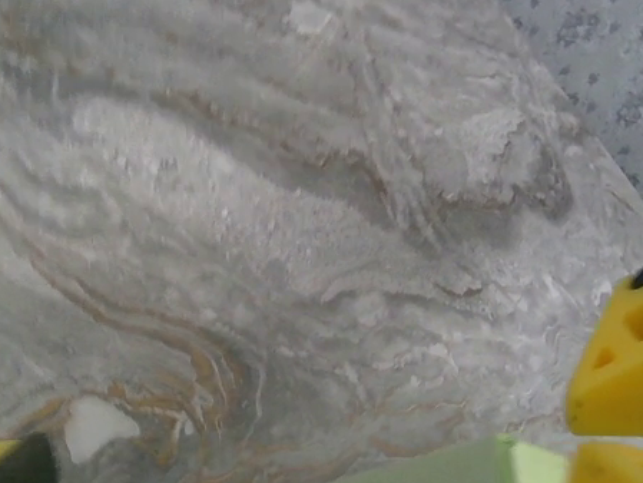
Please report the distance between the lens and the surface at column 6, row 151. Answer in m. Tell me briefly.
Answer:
About 0.189 m.
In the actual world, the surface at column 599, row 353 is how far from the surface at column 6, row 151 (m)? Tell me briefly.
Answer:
It comes to 0.193 m.
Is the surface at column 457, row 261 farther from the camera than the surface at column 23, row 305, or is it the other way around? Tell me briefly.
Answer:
The surface at column 457, row 261, by depth.
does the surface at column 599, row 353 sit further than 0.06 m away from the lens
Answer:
Yes.
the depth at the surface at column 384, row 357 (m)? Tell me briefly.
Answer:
0.248 m or so.
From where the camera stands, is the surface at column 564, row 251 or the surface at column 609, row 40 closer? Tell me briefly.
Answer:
The surface at column 564, row 251 is the nearer one.
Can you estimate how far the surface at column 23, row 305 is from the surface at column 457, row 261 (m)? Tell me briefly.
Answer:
Close to 0.229 m.
